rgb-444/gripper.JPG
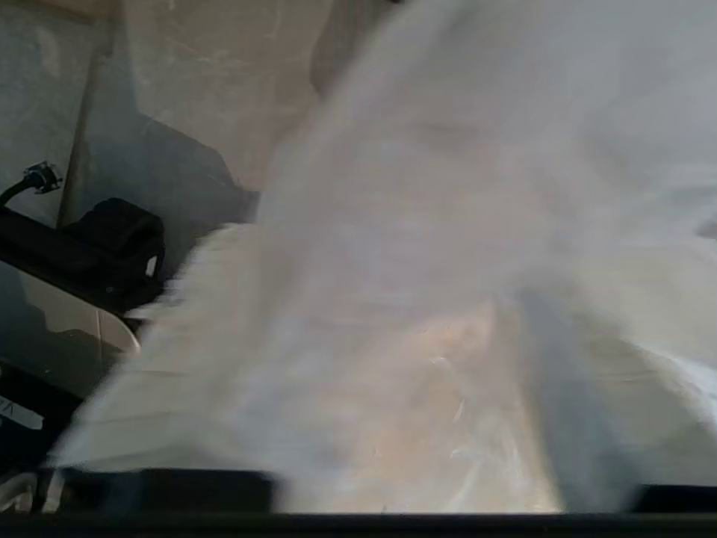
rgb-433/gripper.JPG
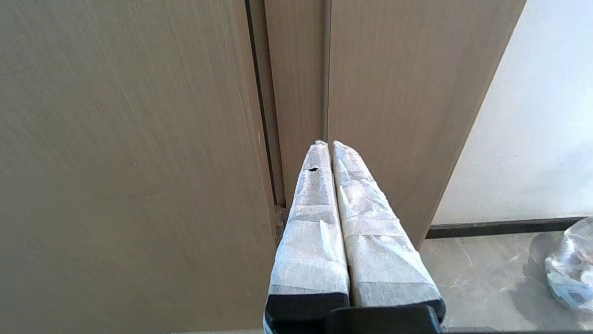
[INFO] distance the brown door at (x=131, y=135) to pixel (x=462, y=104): 35.1 cm.
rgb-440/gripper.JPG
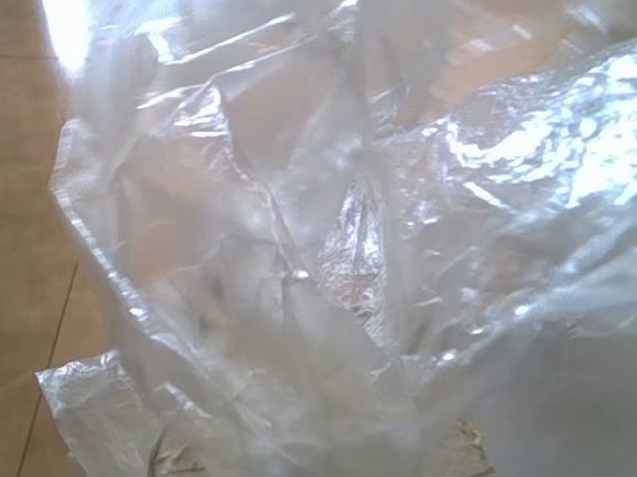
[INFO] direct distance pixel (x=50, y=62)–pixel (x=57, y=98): 11.3 cm.
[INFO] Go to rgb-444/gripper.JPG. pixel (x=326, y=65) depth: 53.4 cm.
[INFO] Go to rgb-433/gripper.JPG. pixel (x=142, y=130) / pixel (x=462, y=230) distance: 81.3 cm.
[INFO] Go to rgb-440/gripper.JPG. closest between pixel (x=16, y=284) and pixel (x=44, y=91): Pixel (x=16, y=284).
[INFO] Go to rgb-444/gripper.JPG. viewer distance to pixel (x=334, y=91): 54.1 cm.
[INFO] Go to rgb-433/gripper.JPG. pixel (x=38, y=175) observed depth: 34.8 cm.
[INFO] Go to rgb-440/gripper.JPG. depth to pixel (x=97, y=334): 82.7 cm.
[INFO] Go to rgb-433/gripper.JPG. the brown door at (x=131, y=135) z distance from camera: 31.4 cm.
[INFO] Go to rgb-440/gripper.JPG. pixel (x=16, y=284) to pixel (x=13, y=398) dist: 17.1 cm.
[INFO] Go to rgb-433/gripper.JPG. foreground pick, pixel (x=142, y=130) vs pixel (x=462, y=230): Pixel (x=142, y=130).
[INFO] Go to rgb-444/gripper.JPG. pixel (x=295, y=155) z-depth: 56.5 cm.
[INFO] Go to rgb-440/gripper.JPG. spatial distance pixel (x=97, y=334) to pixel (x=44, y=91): 51.8 cm.
